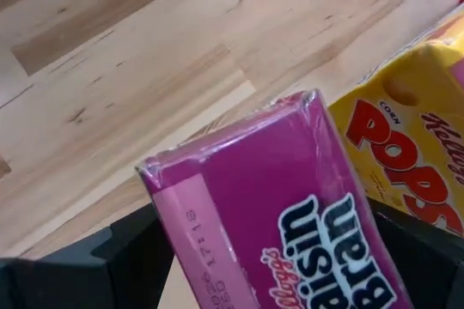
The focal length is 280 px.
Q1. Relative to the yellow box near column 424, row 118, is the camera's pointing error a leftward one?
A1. Yes.

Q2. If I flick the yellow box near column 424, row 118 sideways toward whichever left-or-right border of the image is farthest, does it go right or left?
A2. Left.

